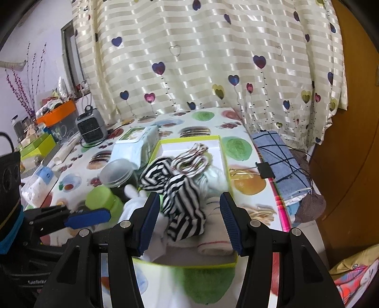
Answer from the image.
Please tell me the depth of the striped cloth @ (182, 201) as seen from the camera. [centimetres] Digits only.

16.6

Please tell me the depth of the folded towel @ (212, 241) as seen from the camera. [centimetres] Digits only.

14.0

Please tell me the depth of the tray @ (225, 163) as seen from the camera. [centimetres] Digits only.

27.2

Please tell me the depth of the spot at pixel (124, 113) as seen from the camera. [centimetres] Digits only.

64.8

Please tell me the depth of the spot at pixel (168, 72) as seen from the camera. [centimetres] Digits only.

56.1

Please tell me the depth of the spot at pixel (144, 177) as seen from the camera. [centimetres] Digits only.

21.7

